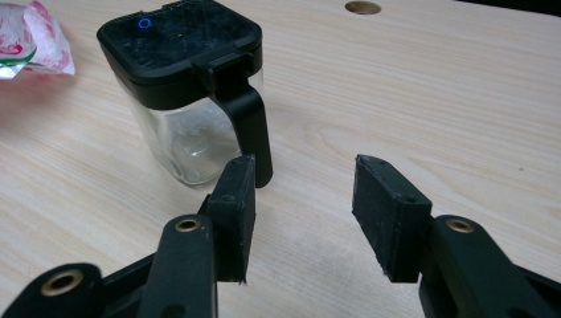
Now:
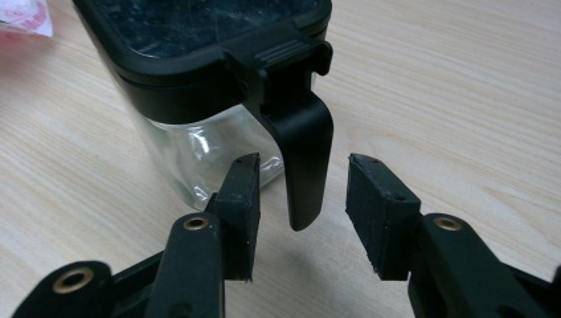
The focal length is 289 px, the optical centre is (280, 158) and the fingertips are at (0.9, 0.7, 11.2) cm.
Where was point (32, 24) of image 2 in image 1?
[58, 67]
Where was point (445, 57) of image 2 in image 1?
[385, 67]
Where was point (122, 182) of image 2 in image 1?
[131, 172]
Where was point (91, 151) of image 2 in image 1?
[107, 153]
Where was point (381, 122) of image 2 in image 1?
[331, 118]
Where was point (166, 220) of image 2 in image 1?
[164, 195]
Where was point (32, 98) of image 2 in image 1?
[61, 120]
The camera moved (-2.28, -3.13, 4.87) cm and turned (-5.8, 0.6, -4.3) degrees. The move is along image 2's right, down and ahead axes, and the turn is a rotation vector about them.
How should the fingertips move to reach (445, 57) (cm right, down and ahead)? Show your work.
Same point in image 1: (385, 67)
Lens distortion: small
Without the rotation = (385, 67) rotated by (5.8, -0.6, 4.3) degrees = (393, 43)
Parallax in x = 393 - 445 = -52 px
Pixels from centre = 393 - 280 = 113 px
Depth = (focal length * move right - pixels from centre * move ahead) / parallax = (289 * (-2.28) - 113 * 4.87) / (-52) = (-658.92 - 550.31) / (-52) = -1209.23 / (-52) = 23.3 cm
Right of the camera: about 13.5 cm
Down from the camera: about -8.2 cm
From the fingertips = (right, down, depth) - fingertips = (13.5, -8.2, 23.3) - (0.9, 0.7, 11.2) = (12.6, -8.9, 12.1) cm
Is that point where the fingertips would close? no
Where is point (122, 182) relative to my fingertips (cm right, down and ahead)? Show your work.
Same point in image 1: (131, 172)
Lens distortion: small
Without the rotation = (131, 172) rotated by (5.8, -0.6, 4.3) degrees = (127, 131)
Parallax in y = 131 - 182 = -51 px
Pixels from centre = 131 - 158 = -27 px
Depth = (focal length * move down - pixels from centre * move ahead) / parallax = (289 * (-3.13) - (-27) * 4.87) / (-51) = (-904.57 - (-131.49)) / (-51) = -773.08 / (-51) = 15.2 cm
Right of the camera = (x - centre x) * depth / focal length = (122 - 280) * 15.2 / 289 = -8.3 cm
Down from the camera = (y - centre y) * depth / focal length = (182 - 158) * 15.2 / 289 = 1.3 cm
From the fingertips = (right, down, depth) - fingertips = (-8.3, 1.3, 15.2) - (0.9, 0.7, 11.2) = (-9.2, 0.6, 4.0) cm
Is that point where the fingertips would close? no
